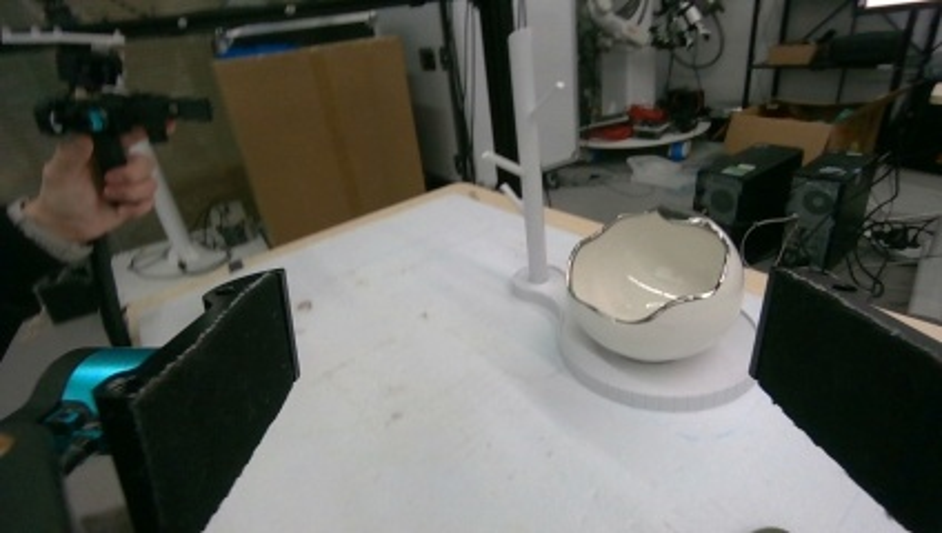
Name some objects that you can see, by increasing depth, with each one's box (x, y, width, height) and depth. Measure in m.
white ceramic bowl: [567, 211, 177, 151]; 0.416 m
black computer case: [782, 153, 96, 116]; 1.521 m
black computer case: [693, 144, 109, 120]; 1.573 m
cardboard box: [213, 36, 211, 208]; 1.958 m
cardboard box: [724, 89, 182, 75]; 2.132 m
cardboard box: [766, 44, 52, 23]; 2.663 m

